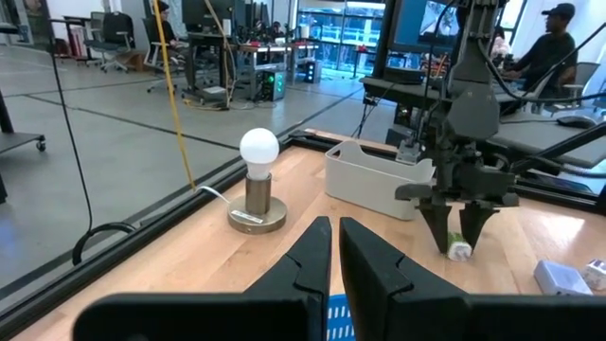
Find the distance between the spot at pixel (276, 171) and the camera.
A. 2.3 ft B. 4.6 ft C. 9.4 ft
A
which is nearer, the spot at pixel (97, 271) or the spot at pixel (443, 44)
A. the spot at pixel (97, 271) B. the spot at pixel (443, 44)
A
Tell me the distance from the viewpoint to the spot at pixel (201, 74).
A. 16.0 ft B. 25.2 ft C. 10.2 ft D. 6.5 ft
A
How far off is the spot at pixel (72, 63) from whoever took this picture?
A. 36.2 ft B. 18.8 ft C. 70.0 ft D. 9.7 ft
B
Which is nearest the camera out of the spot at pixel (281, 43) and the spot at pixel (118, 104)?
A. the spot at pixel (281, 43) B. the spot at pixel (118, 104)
B
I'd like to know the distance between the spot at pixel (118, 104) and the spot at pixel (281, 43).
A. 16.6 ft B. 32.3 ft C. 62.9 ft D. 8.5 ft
D
